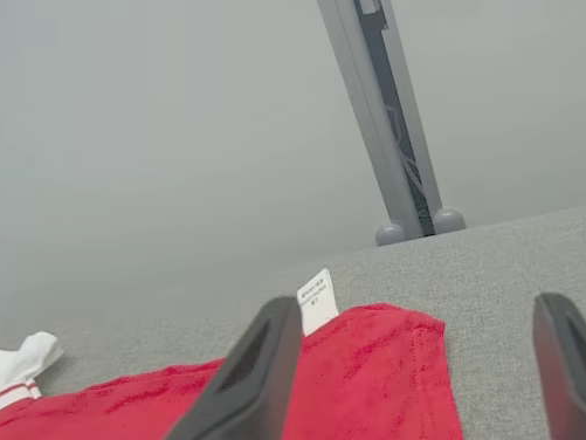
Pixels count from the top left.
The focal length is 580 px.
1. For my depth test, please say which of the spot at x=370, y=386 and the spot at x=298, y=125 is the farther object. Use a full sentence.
Comparing the spot at x=298, y=125 and the spot at x=370, y=386, the more distant object is the spot at x=298, y=125.
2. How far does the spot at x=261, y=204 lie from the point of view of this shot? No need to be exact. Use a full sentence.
The estimated depth of the spot at x=261, y=204 from the camera is 750 millimetres.
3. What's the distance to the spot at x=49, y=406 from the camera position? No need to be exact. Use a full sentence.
Seen from the camera, the spot at x=49, y=406 lies at a depth of 358 millimetres.
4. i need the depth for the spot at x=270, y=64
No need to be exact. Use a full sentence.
Relative to the camera, the spot at x=270, y=64 sits at a depth of 667 millimetres.
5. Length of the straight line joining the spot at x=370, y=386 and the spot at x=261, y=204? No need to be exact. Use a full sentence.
The distance of the spot at x=370, y=386 from the spot at x=261, y=204 is about 498 millimetres.
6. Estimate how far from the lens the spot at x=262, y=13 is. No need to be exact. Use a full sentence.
In camera coordinates, the spot at x=262, y=13 has a depth of 642 millimetres.
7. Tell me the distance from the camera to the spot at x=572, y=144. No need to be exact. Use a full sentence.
The distance from the camera to the spot at x=572, y=144 is 629 millimetres.
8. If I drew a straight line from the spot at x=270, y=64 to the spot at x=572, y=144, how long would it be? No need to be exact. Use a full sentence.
Measured point to point, the spot at x=270, y=64 and the spot at x=572, y=144 are 353 millimetres apart.
